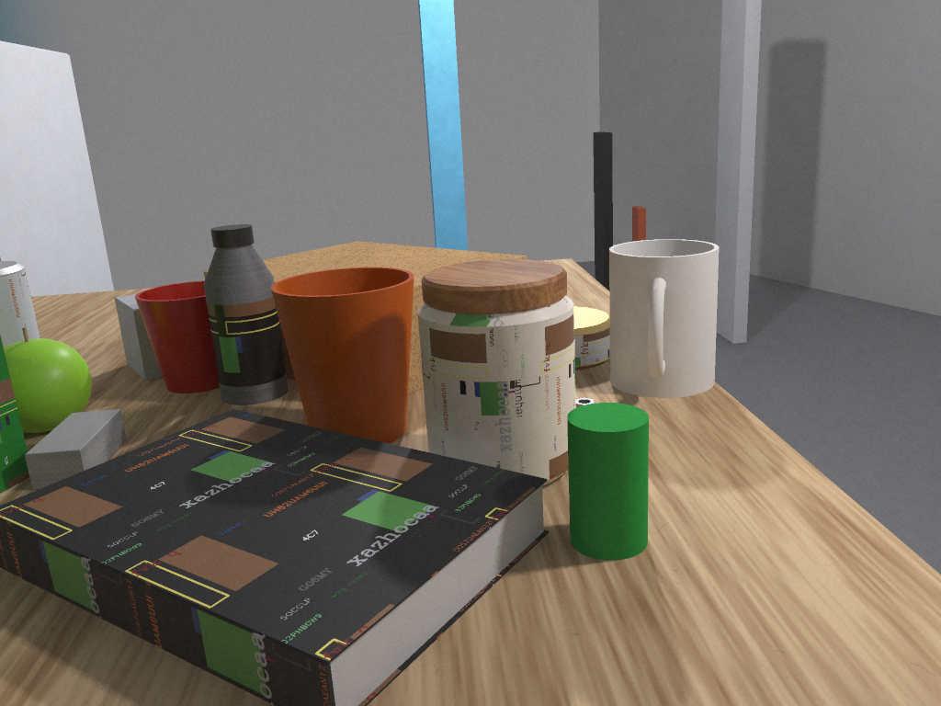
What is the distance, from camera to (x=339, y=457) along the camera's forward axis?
43.0 cm

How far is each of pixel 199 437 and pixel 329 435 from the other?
0.258 feet

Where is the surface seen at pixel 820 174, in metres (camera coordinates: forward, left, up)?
(3.932, -1.729, 0.884)

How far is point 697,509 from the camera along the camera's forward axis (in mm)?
412

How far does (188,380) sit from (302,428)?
209 mm

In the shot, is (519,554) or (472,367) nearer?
(519,554)

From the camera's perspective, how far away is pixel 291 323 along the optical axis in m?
0.486

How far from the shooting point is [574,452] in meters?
0.366

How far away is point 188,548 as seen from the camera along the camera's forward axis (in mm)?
345

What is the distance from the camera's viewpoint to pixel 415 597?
0.310 meters

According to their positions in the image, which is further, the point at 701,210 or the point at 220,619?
the point at 701,210

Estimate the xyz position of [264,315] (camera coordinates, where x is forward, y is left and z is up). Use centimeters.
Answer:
(59.8, 15.5, 2.8)

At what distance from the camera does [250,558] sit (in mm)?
334

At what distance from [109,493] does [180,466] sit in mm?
39

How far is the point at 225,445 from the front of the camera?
455mm

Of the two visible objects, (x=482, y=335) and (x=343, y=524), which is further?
(x=482, y=335)

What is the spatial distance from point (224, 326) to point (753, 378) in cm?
253.7
